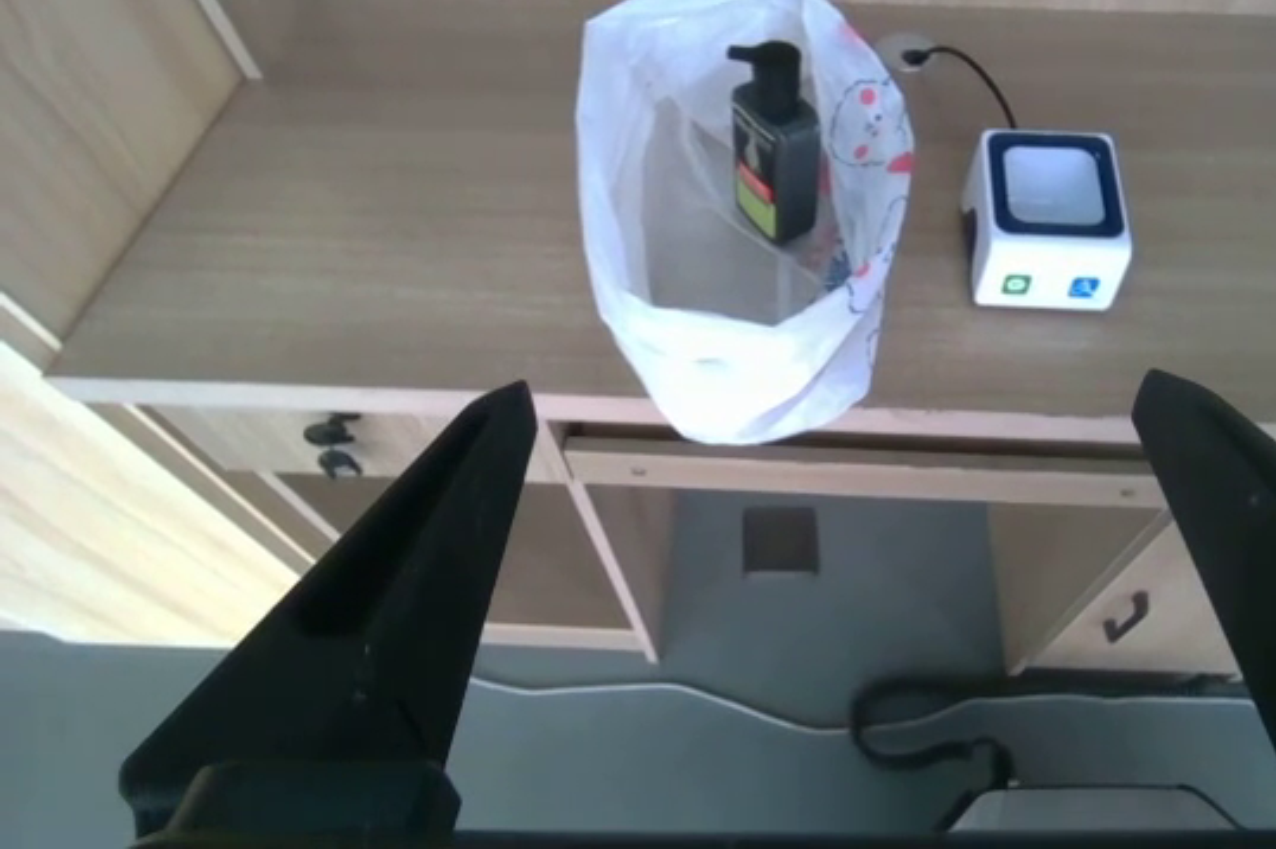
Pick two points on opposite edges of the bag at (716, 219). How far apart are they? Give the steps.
Actual span ≈ 19.2 cm
Opposite edges: (582, 219), (902, 219)
Apparent span = 902 − 582 = 320 px
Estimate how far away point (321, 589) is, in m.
0.083
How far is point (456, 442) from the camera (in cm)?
10.5
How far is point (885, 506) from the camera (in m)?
1.284
